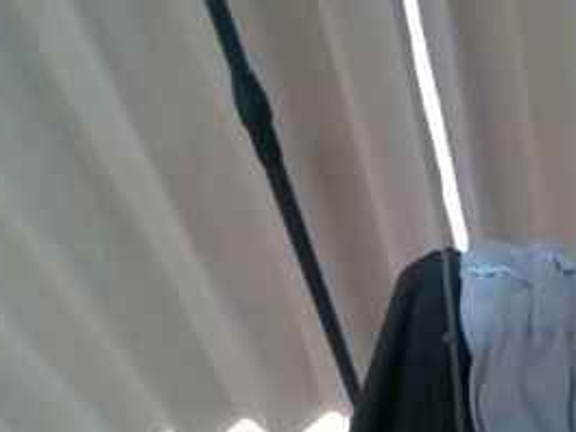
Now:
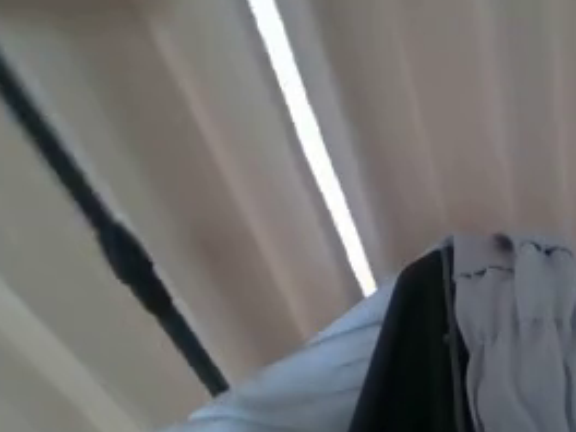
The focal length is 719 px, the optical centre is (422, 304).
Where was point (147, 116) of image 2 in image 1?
[292, 25]
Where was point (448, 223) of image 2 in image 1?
[542, 172]
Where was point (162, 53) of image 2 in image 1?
out of view
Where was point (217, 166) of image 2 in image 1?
[342, 86]
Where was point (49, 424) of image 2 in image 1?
[162, 326]
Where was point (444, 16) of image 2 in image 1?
out of view
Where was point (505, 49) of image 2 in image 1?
out of view
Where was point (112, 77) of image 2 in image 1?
out of view
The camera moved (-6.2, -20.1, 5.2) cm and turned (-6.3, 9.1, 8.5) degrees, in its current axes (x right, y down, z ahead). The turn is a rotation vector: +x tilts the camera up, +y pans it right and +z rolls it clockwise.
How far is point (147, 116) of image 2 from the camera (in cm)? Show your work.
Same point in image 1: (292, 25)
Lens distortion: small
Without the rotation = (292, 25) rotated by (6.3, -9.1, -8.5) degrees = (109, -53)
Shift in y = -53 - 116 = -169 px
Pixels from centre = -53 - 304 = -357 px
Depth = (focal length * move down - pixels from centre * move ahead) / shift = (719 * (-20.1) - (-357) * 5.2) / (-169) = (-14451.9 - (-1856.4)) / (-169) = -12595.5 / (-169) = 74.5 cm
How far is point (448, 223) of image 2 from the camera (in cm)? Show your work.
Same point in image 1: (542, 172)
Lens distortion: small
Without the rotation = (542, 172) rotated by (6.3, -9.1, -8.5) degrees = (402, 82)
Shift in y = 82 - 223 = -141 px
Pixels from centre = 82 - 304 = -222 px
Depth = (focal length * move down - pixels from centre * move ahead) / shift = (719 * (-20.1) - (-222) * 5.2) / (-141) = (-14451.9 - (-1154.4)) / (-141) = -13297.5 / (-141) = 94.3 cm
